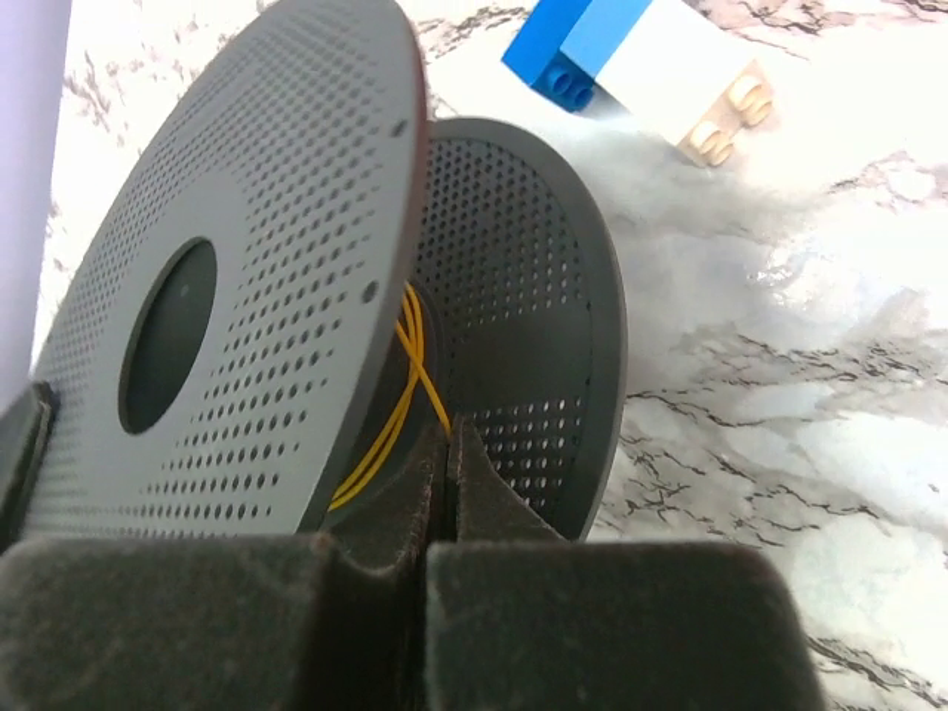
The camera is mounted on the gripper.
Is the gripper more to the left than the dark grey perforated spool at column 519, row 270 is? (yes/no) Yes.
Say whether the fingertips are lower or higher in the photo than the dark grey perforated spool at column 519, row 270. Lower.
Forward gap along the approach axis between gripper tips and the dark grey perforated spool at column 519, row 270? 4.1 cm.
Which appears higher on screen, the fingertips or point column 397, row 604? The fingertips.
